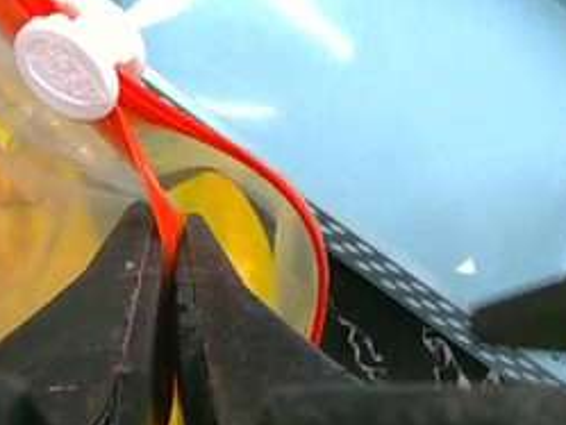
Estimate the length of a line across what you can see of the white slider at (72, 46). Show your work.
True size ≈ 1.4 cm
Edges: (42, 16), (117, 91)
Apparent size = √((117 - 42)² + (91 - 16)²) = 106 px
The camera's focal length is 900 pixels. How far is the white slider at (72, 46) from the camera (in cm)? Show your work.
Distance = focal length × true size / apparent size = 900 × 1.4 / 106 = 11.9 cm
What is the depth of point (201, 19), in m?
0.434
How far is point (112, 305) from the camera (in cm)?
9.9
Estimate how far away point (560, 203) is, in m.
0.461
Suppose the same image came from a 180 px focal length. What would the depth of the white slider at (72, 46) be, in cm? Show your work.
Distance = focal length × true size / apparent size = 180 × 1.4 / 106 = 2.4 cm
